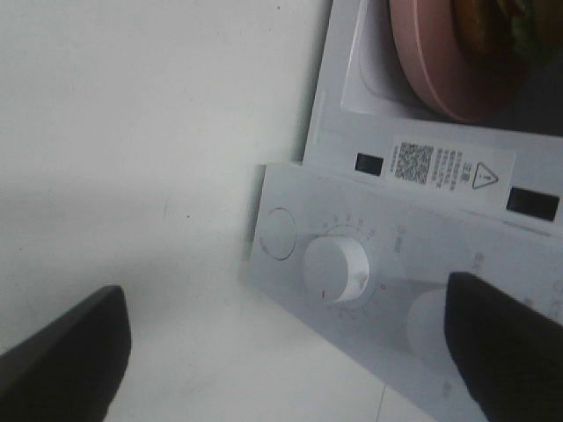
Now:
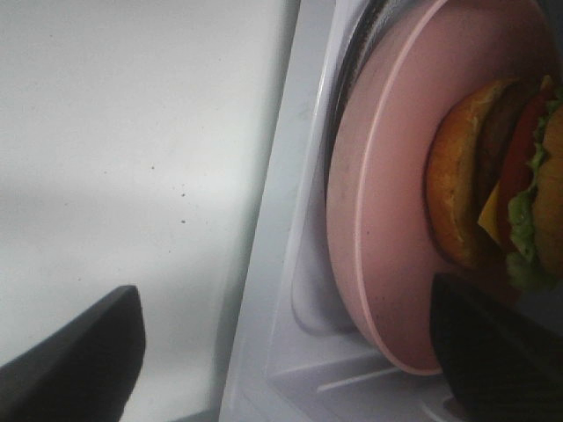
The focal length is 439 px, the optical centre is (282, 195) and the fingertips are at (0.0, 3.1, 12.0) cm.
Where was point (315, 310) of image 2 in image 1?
[378, 84]
